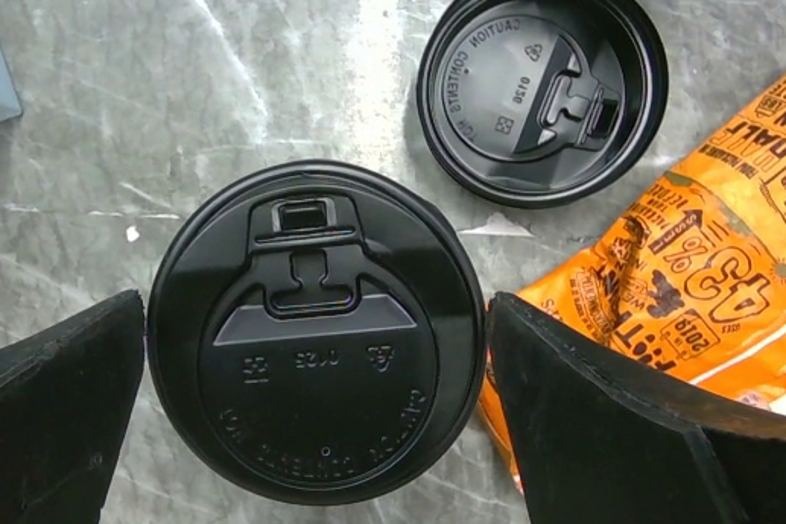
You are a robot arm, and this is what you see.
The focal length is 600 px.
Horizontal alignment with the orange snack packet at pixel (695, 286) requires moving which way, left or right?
right
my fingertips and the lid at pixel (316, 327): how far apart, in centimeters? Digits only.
0.6
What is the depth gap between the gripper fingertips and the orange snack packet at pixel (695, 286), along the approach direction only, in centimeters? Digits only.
4.6
